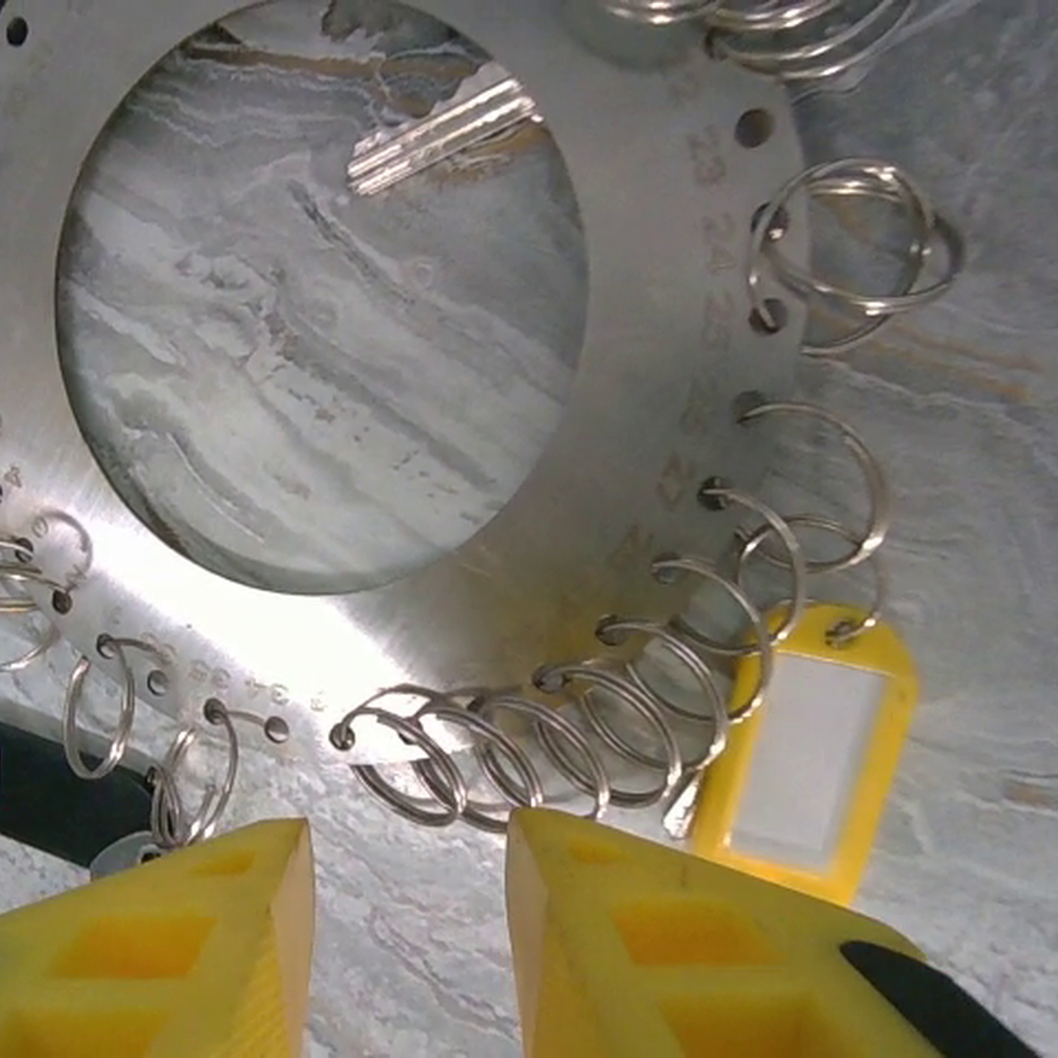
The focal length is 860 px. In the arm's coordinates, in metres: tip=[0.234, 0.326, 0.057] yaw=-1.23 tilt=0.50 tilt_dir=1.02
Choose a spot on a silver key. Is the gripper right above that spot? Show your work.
Silver key: pixel (490, 104)
Going straight down, the gripper lands at: (490, 751)
Error right in the image: about 0.001 m
Error up in the image: about 0.093 m
Image right, in the arm's axes = (cos(yaw), sin(yaw)) = (cos(-1.23), sin(-1.23)) = (0.334, -0.942)
Image up, in the arm's axes = (-sin(yaw), cos(yaw)) = (0.942, 0.334)
Move = error right * image right + error up * image up = 0.001 * (0.334, -0.942) + 0.093 * (0.942, 0.334) = (0.088, 0.030) m
New position = tip + move = (0.234, 0.326) + (0.088, 0.030) = (0.322, 0.356) m
Distance to move = sqrt(0.088^2 + 0.030^2) = 0.093 m
Lined up (within 0.02 m)? 0.093 >= 0.02, so no
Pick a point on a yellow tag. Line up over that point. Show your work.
Yellow tag: pixel (792, 794)
Going straight down, the gripper lands at: (490, 751)
Error right in the image: about 0.041 m
Error up in the image: about -0.003 m
Image right, in the arm's axes = (cos(yaw), sin(yaw)) = (cos(-1.23), sin(-1.23)) = (0.334, -0.942)
Image up, in the arm's axes = (-sin(yaw), cos(yaw)) = (0.942, 0.334)
Move = error right * image right + error up * image up = 0.041 * (0.334, -0.942) + (-0.003) * (0.942, 0.334) = (0.011, -0.040) m
New position = tip + move = (0.234, 0.326) + (0.011, -0.040) = (0.245, 0.286) m
Distance to move = sqrt(0.011^2 + (-0.040)^2) = 0.041 m
Already lined up (within 0.02 m)? 0.041 >= 0.02, so no
